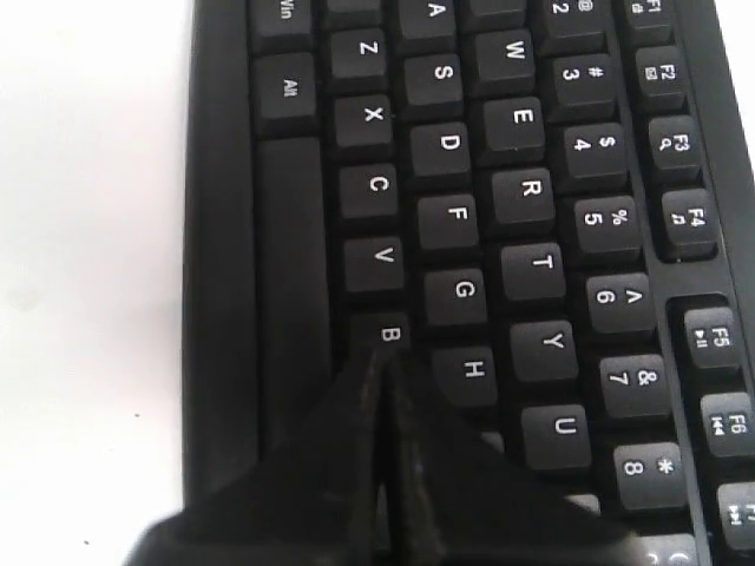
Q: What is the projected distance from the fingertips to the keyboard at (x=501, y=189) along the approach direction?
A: 40 millimetres or so.
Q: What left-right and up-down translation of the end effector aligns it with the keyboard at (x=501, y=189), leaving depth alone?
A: Move 30 millimetres to the right and 40 millimetres up.
